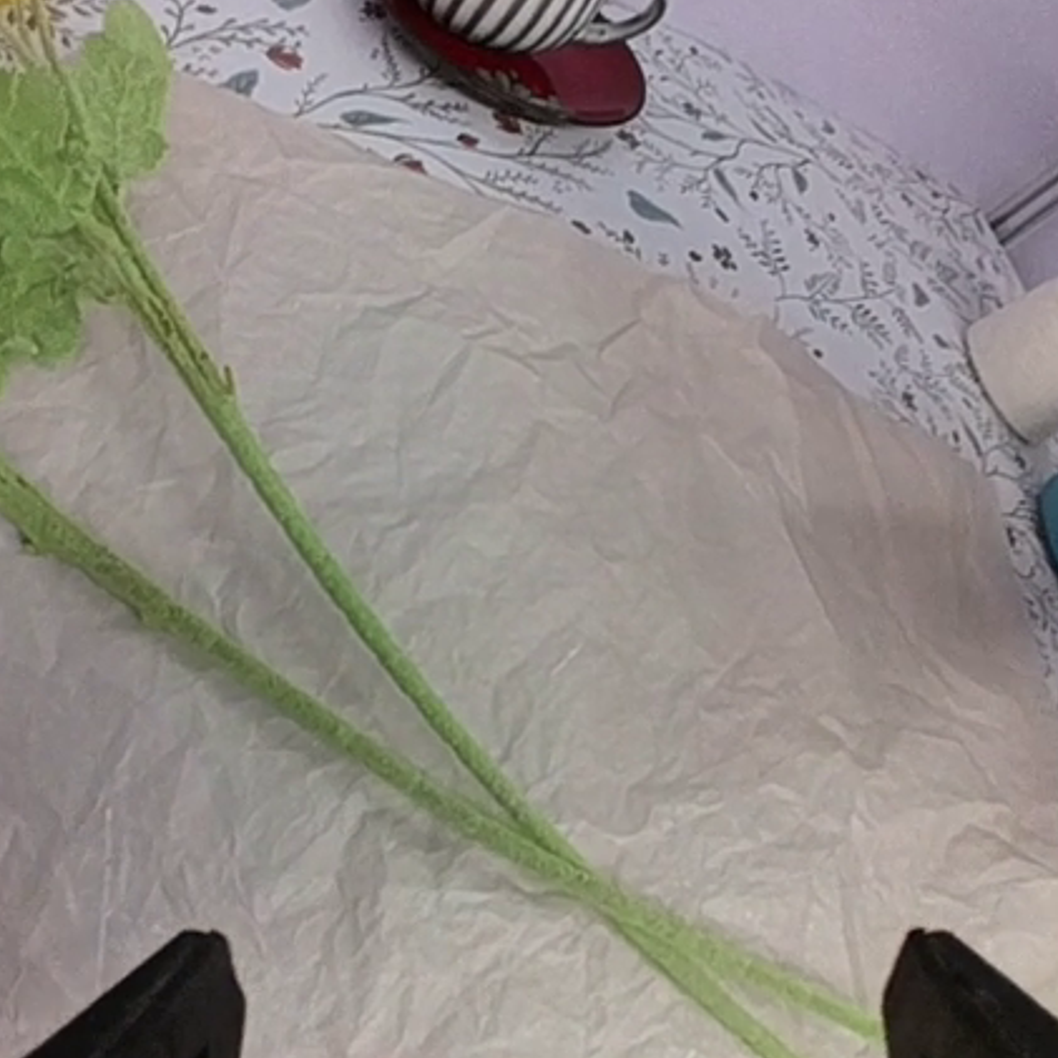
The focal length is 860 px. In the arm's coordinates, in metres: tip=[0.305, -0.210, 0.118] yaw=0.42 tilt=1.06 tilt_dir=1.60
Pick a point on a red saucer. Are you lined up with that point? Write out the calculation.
Red saucer: pixel (581, 84)
Where the gripper would land if it went straight down: (299, 969)
Gap right in the picture ≈ 0.074 m
Gap up in the picture ≈ 0.386 m
Picture right, in the arm's axes = (cos(yaw), sin(yaw)) = (cos(0.42), sin(0.42)) = (0.913, 0.408)
Picture up, in the arm's axes = (-sin(yaw), cos(yaw)) = (-0.408, 0.913)
Move = gap right × picture right + gap up × picture up = 0.074 × (0.913, 0.408) + 0.386 × (-0.408, 0.913) = (-0.090, 0.383) m
Target = tip + move = (0.305, -0.210) + (-0.090, 0.383) = (0.215, 0.173) m
Distance to move = √((-0.090)² + 0.383²) = 0.393 m
Lined up (within 0.02 m)? 0.393 ≥ 0.02, so no
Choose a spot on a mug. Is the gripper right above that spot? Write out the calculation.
Mug: pixel (498, 3)
Where the gripper would land if it went straight down: (299, 969)
Gap right in the picture ≈ 0.010 m
Gap up in the picture ≈ 0.359 m
Picture right, in the arm's axes = (cos(yaw), sin(yaw)) = (cos(0.42), sin(0.42)) = (0.913, 0.408)
Picture up, in the arm's axes = (-sin(yaw), cos(yaw)) = (-0.408, 0.913)
Move = gap right × picture right + gap up × picture up = 0.010 × (0.913, 0.408) + 0.359 × (-0.408, 0.913) = (-0.137, 0.332) m
Target = tip + move = (0.305, -0.210) + (-0.137, 0.332) = (0.168, 0.122) m
Distance to move = √((-0.137)² + 0.332²) = 0.359 m
Lined up (within 0.02 m)? 0.359 ≥ 0.02, so no
